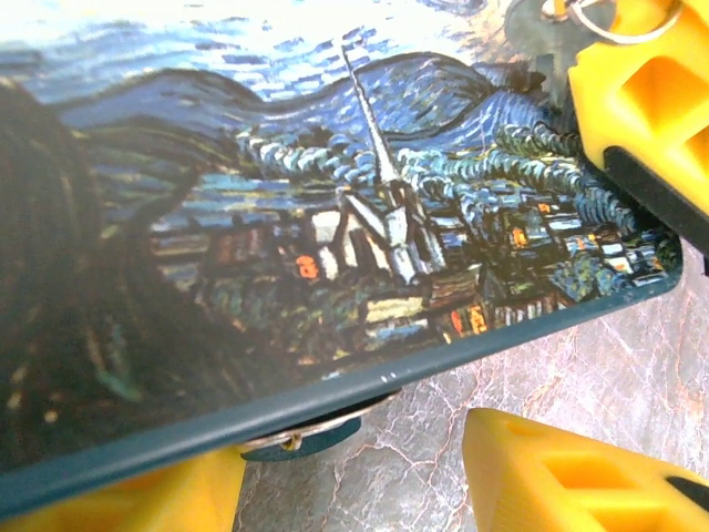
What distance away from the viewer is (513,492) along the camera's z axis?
0.223 feet

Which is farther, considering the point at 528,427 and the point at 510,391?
the point at 510,391

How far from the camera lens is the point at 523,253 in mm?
67

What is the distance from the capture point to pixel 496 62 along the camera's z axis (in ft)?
0.252

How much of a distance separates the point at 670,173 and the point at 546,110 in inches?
0.90

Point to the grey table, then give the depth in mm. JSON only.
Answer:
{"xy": [653, 365], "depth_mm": 201}

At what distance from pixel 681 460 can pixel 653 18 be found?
20.1 cm

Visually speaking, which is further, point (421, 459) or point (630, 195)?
point (421, 459)

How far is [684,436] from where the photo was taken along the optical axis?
0.193 meters

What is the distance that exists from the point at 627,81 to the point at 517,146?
0.019 metres

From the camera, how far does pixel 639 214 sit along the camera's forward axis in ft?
0.268

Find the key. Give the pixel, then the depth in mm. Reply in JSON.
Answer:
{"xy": [537, 24], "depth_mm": 70}

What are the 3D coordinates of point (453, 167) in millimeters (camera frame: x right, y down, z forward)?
(16, -15, 65)

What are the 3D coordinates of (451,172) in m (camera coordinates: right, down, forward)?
(0.015, -0.014, 0.065)

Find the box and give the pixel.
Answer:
[334,222]

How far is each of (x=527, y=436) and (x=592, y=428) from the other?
11.5 centimetres

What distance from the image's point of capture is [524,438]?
7.6 centimetres

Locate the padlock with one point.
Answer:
(316, 435)

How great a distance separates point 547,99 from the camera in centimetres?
7.9

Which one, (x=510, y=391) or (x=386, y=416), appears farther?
(x=510, y=391)

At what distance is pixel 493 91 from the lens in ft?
0.245
